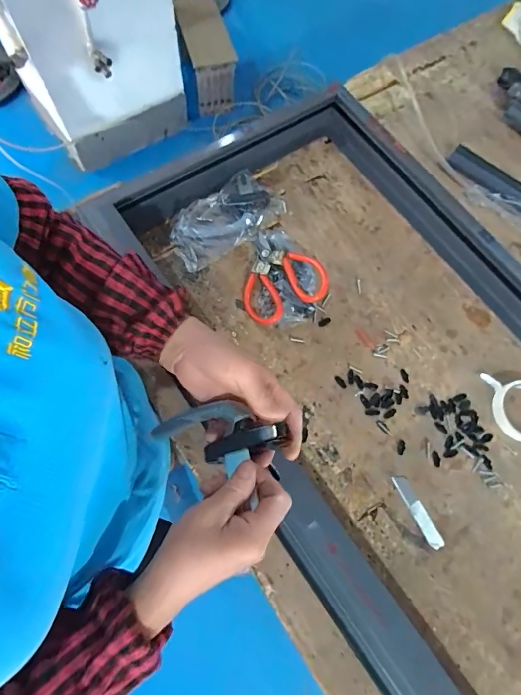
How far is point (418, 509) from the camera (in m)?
0.549
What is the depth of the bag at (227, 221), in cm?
67.5
